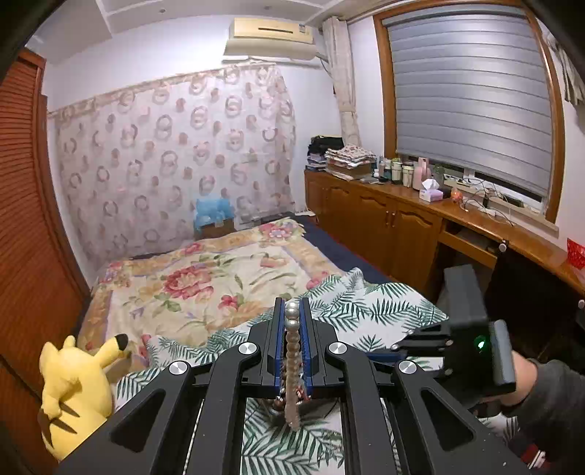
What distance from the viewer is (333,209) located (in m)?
2.028

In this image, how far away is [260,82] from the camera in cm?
166.3

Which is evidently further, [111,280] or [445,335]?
[111,280]

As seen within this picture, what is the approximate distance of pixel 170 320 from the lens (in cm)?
79.9

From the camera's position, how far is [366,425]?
4.5 cm

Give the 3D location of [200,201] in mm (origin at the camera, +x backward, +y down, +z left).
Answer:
(-1917, -436, 848)

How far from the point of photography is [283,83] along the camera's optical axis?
1743 mm

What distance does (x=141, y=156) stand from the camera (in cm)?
147.9

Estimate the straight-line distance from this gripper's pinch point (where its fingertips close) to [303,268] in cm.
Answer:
97.9

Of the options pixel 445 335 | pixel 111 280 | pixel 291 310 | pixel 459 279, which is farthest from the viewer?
pixel 111 280

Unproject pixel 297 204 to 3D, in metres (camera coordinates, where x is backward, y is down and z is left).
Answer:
(-2.379, -0.480, -0.049)

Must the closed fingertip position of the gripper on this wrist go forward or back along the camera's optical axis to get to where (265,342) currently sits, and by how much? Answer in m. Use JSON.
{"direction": "back", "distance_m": 0.045}

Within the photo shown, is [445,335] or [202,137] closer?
[445,335]

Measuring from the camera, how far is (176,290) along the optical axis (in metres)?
0.987

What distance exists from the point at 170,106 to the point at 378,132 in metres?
1.860

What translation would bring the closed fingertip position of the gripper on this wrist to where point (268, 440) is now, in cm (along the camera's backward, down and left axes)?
(-10.0, 23.6, 3.4)

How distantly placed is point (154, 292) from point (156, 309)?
0.148 metres

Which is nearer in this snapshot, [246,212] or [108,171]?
[108,171]

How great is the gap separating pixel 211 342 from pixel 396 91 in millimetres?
2190

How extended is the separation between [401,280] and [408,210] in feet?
1.710

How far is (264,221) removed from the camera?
2159 mm

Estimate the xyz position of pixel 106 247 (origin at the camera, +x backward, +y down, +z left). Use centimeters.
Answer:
(-158.2, -1.3, 174.0)

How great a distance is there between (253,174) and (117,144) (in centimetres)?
133.0

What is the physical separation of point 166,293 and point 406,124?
6.913 ft

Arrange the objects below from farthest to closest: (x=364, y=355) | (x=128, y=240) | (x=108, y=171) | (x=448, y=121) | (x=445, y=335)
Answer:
1. (x=128, y=240)
2. (x=108, y=171)
3. (x=448, y=121)
4. (x=445, y=335)
5. (x=364, y=355)

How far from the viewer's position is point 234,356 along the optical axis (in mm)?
74

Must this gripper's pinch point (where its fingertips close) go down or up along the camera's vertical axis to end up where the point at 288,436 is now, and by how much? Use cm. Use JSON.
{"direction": "down", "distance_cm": 23.2}
